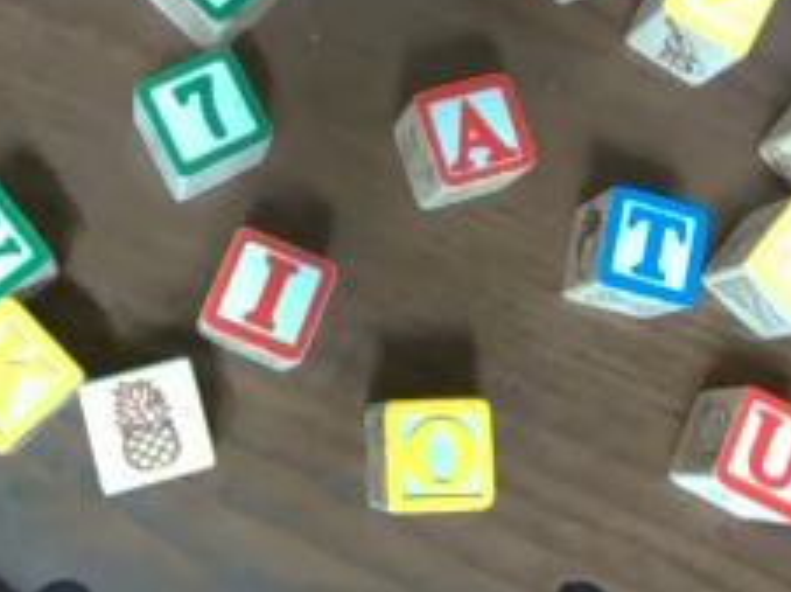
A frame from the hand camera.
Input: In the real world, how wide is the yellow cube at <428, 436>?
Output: 3.3 cm
